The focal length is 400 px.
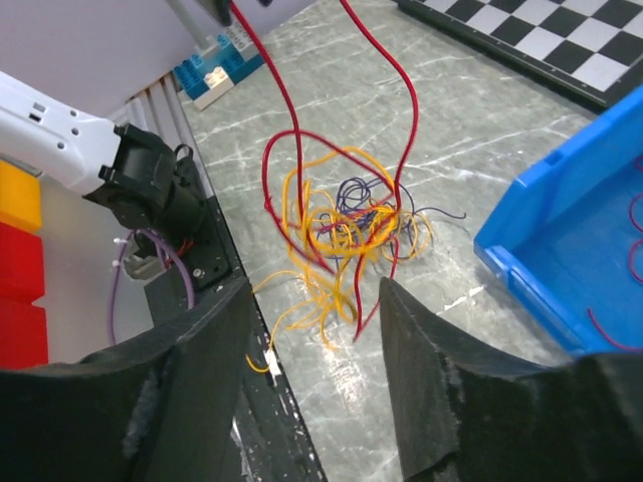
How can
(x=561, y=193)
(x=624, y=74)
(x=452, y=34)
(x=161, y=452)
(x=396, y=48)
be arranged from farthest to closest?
1. (x=396, y=48)
2. (x=452, y=34)
3. (x=624, y=74)
4. (x=561, y=193)
5. (x=161, y=452)

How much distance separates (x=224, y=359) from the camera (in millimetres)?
113

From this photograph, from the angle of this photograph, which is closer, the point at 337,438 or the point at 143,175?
the point at 337,438

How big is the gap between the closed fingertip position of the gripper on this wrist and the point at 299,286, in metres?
0.281

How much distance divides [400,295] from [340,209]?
1.063ft

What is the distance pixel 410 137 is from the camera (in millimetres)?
453

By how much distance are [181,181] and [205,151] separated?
6.6 centimetres

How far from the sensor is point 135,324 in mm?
472

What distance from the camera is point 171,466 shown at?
8.0cm

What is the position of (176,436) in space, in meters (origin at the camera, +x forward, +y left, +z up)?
(0.080, 0.031, -0.040)

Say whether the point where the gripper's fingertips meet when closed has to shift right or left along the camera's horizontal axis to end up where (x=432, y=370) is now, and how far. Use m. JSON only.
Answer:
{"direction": "right", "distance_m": 0.025}

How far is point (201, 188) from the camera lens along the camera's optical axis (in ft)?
1.732

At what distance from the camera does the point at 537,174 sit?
27.7 cm

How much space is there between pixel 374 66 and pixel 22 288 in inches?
21.44

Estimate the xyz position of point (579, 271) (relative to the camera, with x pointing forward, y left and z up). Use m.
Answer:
(0.344, -0.220, -0.029)

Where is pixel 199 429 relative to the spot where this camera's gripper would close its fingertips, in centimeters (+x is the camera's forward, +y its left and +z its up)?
(-5.6, 2.6, -2.7)

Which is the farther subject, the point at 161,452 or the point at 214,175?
the point at 214,175

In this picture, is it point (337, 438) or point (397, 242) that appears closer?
point (337, 438)

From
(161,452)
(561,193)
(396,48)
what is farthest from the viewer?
(396,48)

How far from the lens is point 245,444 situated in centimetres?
37.8

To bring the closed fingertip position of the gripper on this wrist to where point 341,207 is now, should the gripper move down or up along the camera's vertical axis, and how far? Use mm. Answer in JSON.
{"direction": "up", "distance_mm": 54}

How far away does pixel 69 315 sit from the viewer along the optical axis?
512 millimetres

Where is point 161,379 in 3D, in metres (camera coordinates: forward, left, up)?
(0.073, 0.031, -0.026)

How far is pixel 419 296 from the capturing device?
383 mm

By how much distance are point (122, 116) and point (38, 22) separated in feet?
0.522

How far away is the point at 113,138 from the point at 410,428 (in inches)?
14.95

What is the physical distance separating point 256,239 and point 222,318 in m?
0.364
